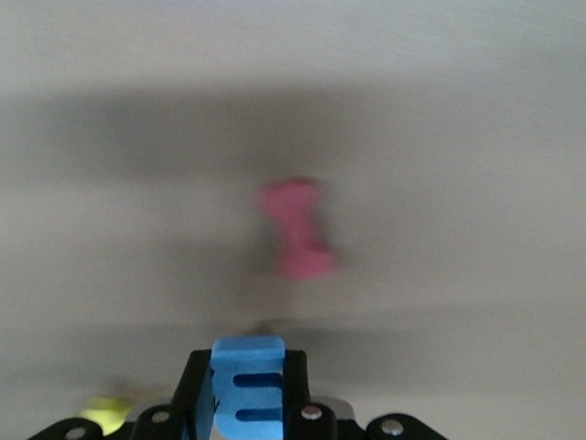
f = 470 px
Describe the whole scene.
A blurry pink object, narrow in the middle and wider at both ends, sits on a plain pale grey surface with soft shadows across it. A black gripper with a blue slotted part reaches in from the bottom edge. Part of something bright yellow shows at the lower left.
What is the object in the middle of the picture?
A pink dumbbell-shaped object
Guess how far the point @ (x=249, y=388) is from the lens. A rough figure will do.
about 149 mm
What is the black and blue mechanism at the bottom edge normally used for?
It is used for gripping and picking up objects.
